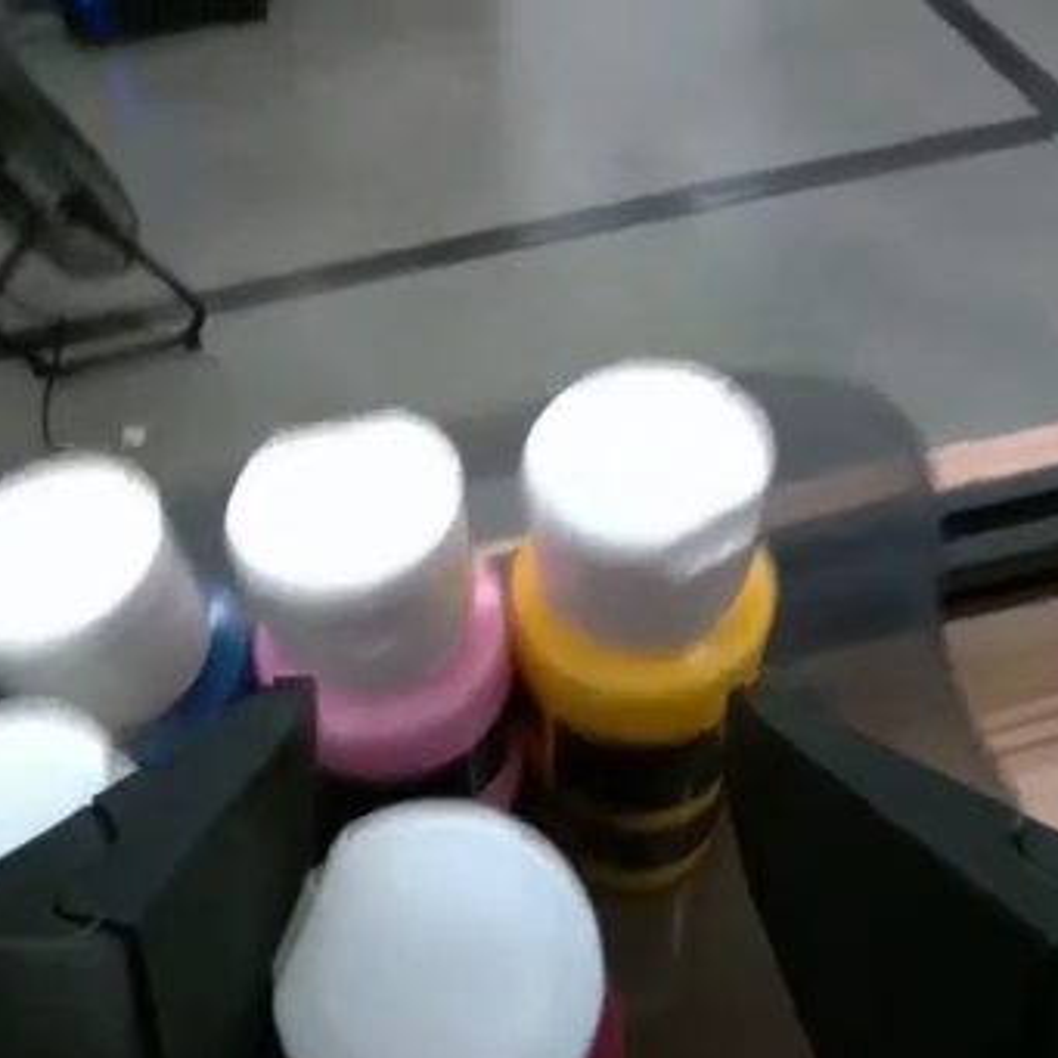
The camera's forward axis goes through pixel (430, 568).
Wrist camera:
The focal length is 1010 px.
Where is the yellow white-capped paint bottle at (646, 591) located with respect to the camera? Answer as x, y, z in centimeters, with axes x right, y up, z forward.
Answer:
(2.3, -0.3, 10.6)
